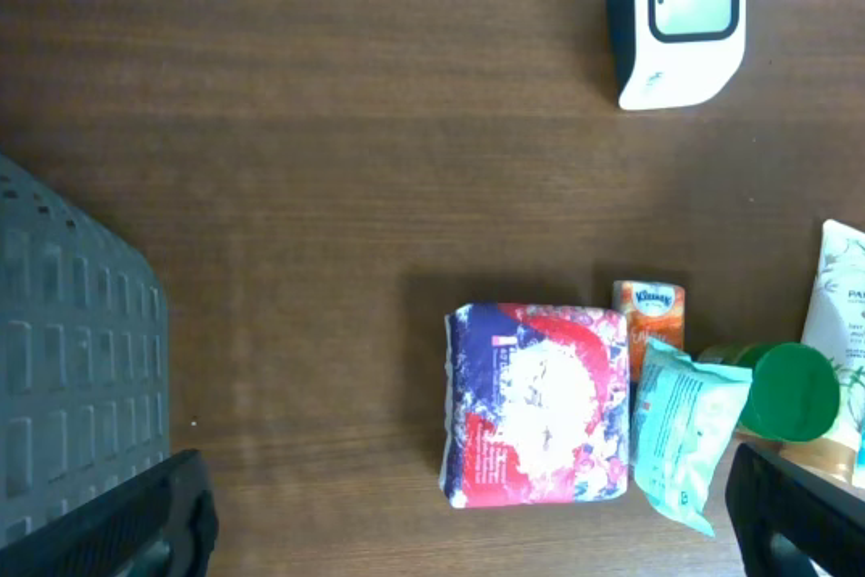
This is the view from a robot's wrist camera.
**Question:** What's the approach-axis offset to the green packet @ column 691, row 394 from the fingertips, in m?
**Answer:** Approx. 0.212 metres

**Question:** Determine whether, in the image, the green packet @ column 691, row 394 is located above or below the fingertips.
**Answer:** Above

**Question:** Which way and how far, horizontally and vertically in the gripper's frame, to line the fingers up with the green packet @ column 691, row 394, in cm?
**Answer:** 14.5 centimetres right and 14.2 centimetres down

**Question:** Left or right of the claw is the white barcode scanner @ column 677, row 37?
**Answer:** Right

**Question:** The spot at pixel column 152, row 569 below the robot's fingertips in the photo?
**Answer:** Yes

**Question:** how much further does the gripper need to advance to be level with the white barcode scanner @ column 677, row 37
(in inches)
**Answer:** Approx. 14.2 inches

